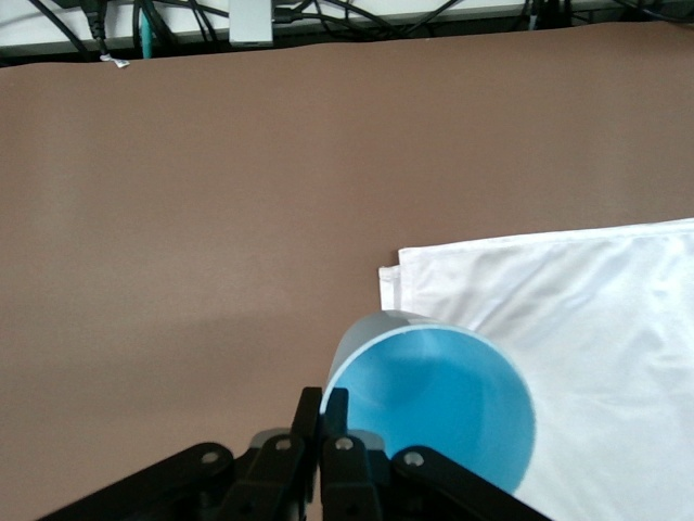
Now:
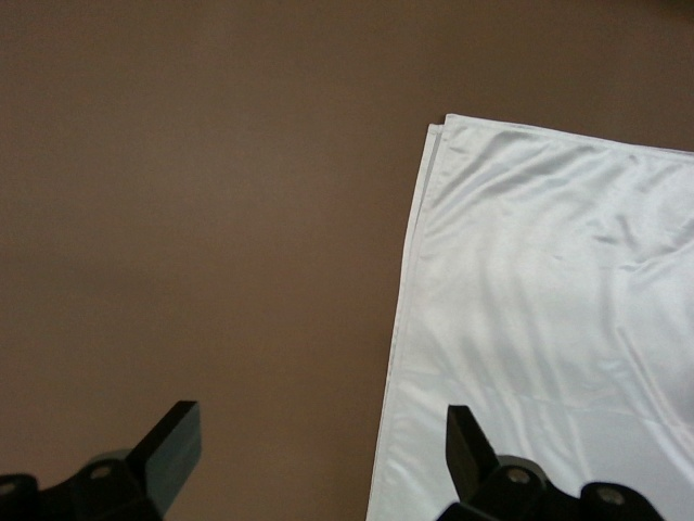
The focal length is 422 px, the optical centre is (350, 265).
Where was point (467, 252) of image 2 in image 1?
hidden
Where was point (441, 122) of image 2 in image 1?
[394, 260]
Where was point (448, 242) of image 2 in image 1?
hidden
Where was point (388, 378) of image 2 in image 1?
out of view
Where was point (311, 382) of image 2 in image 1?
out of view
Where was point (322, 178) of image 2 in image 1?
[250, 382]
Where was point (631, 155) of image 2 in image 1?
[662, 236]
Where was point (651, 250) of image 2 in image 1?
out of view
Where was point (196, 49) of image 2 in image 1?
[26, 249]
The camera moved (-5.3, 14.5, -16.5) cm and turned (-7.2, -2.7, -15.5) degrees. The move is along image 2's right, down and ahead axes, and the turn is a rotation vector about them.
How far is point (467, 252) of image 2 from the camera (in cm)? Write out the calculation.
Match in image 1: hidden, so can't triangulate
Depth: about 54.7 cm
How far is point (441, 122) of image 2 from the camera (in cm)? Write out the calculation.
Match in image 1: (394, 260)
Lens distortion: small
With the camera's turn undone = (394, 260) rotated by (7.2, 2.7, 15.5) degrees = (421, 222)
Disparity in y = 222 - 122 = 100 px
Pixels from centre = 222 - 265 = -43 px
Depth = (focal length * move down - pixels from centre * move ahead) / disparity = (422 * 14.5 - (-43) * (-16.5)) / 100 = (6119 - 709.5) / 100 = 5409.5 / 100 = 54.1 cm
